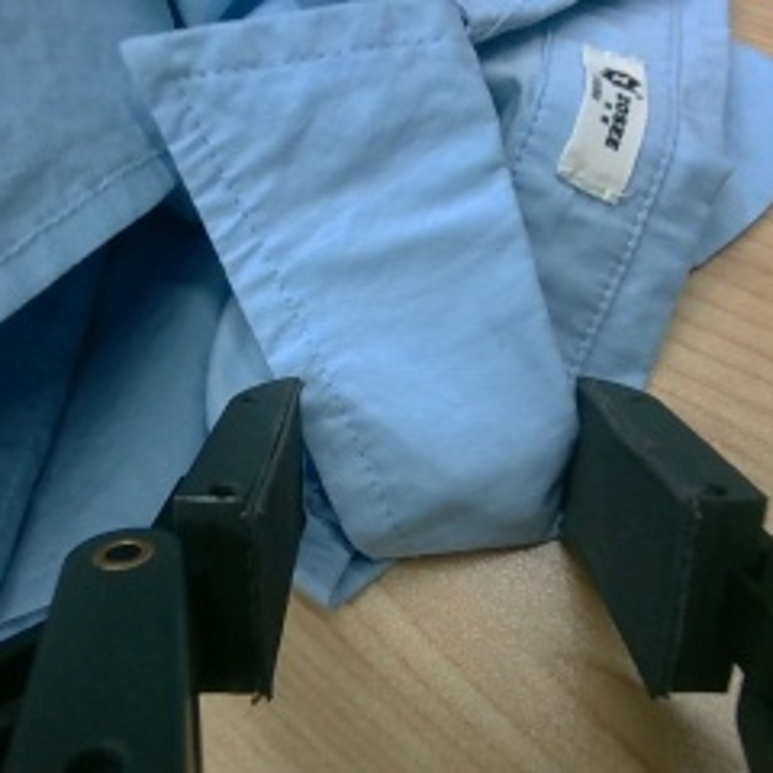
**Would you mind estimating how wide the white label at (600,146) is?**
About 1.2 cm

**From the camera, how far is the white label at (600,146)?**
About 12.6 cm

